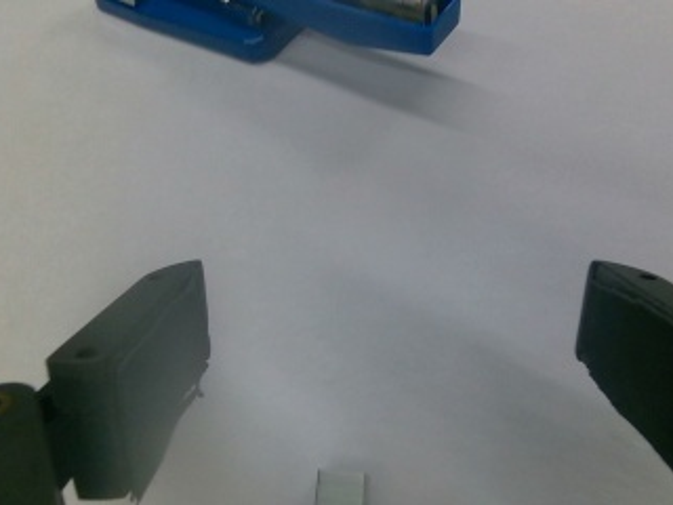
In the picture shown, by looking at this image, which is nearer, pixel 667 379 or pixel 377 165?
pixel 667 379

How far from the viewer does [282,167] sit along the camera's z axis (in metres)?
0.184

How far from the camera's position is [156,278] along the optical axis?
89mm

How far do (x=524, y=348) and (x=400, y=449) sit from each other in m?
0.047

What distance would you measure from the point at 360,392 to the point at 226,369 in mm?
44

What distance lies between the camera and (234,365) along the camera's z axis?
0.148 m

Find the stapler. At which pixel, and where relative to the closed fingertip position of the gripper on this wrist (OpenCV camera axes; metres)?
[295,22], offset (-0.030, -0.108, 0.085)

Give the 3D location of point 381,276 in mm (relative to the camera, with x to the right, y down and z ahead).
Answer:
(15, 8, 153)

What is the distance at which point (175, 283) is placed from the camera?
0.086 m

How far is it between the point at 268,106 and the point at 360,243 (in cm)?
8.3

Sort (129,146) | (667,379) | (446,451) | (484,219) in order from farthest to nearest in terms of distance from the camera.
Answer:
(129,146) > (484,219) > (446,451) > (667,379)

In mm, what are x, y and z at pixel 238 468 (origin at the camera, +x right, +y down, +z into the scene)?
(-28, 62, 132)

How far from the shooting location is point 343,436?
132 mm

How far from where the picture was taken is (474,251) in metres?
0.152

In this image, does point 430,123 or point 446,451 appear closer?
point 446,451

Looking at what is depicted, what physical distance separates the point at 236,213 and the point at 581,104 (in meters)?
0.140

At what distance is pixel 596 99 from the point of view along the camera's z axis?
17.3 centimetres

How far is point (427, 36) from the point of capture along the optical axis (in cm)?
15.9
